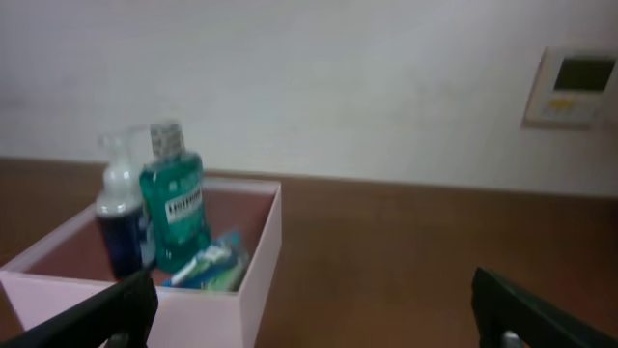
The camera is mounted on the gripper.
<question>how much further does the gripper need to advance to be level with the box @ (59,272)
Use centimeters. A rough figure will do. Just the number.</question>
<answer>15</answer>
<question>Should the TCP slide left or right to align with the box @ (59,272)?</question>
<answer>left</answer>
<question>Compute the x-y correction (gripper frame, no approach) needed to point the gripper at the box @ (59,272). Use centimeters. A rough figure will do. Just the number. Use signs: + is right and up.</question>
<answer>-24, -14</answer>
